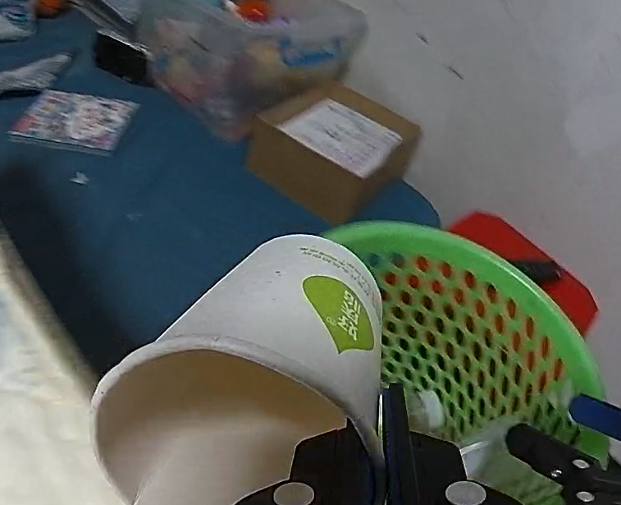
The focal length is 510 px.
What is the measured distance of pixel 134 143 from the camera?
2.754 ft

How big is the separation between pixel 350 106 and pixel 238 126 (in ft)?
0.78

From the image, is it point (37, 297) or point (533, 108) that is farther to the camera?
point (533, 108)

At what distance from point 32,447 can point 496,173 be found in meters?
0.85

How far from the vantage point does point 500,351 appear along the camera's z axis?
1.412 feet

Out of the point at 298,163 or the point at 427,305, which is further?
the point at 298,163

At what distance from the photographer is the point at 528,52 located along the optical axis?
736mm

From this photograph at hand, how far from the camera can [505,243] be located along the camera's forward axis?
75.2 cm

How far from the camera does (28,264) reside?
614mm

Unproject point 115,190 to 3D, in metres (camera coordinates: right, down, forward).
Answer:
(-0.307, -0.098, 0.748)

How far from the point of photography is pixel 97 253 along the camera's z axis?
25.84 inches

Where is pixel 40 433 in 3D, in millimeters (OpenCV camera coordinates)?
(-120, 76, 188)

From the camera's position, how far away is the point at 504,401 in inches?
16.74

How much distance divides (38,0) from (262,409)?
1455mm

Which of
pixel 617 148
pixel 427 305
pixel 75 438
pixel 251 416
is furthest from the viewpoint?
pixel 617 148

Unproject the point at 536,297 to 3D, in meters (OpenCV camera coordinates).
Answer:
(0.191, 0.038, 0.398)

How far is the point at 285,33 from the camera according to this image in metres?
0.78

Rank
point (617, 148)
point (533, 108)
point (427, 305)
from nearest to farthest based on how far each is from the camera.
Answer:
1. point (427, 305)
2. point (617, 148)
3. point (533, 108)

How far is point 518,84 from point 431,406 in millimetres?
578

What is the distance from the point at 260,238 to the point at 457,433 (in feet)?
1.36

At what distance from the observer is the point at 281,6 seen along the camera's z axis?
1014 millimetres

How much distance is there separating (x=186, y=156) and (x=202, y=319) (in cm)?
79.2

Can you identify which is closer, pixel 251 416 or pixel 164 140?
pixel 251 416
